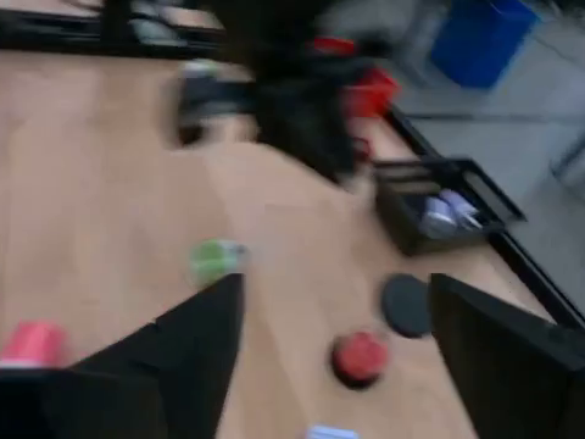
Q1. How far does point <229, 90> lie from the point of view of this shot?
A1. Around 25.6 cm

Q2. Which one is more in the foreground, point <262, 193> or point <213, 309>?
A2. Point <213, 309>

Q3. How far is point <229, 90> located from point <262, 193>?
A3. Around 17.9 cm

